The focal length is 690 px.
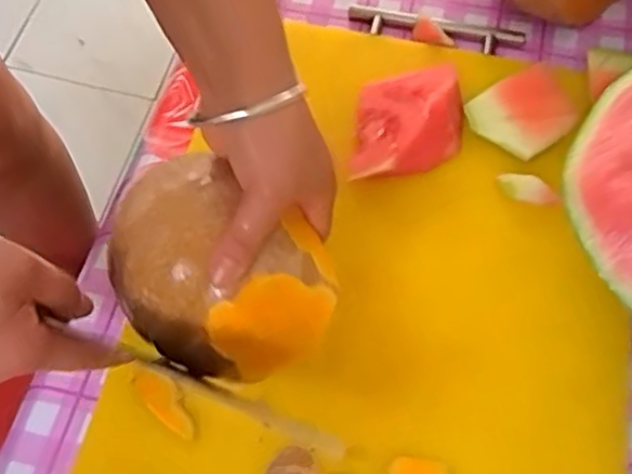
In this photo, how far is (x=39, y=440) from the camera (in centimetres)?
44.6

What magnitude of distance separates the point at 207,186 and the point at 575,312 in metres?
0.265

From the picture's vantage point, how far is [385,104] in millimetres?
536

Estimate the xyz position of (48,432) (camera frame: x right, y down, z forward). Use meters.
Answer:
(-0.177, 0.129, 0.448)

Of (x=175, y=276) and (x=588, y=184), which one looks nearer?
(x=175, y=276)

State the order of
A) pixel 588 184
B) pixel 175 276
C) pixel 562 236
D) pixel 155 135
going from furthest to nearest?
pixel 155 135, pixel 562 236, pixel 588 184, pixel 175 276

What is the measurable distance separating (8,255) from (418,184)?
12.21 inches

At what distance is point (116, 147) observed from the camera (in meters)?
1.207

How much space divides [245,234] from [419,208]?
0.204 meters

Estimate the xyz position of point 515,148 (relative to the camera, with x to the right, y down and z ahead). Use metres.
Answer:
(0.150, -0.067, 0.530)

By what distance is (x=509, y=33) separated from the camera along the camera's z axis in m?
0.598

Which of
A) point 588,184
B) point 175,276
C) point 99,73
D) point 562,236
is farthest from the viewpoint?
point 99,73

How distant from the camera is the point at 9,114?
2.086ft

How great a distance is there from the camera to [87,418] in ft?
1.467

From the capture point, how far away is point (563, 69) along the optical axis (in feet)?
1.857

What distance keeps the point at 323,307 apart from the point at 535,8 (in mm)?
315

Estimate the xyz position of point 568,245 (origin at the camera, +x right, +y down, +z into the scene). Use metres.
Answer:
(0.177, 0.006, 0.496)

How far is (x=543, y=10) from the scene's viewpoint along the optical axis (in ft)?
1.811

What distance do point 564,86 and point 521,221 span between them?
4.94 inches

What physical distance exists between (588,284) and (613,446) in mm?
107

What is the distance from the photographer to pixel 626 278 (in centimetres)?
43.0

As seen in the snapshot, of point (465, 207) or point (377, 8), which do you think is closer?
point (465, 207)
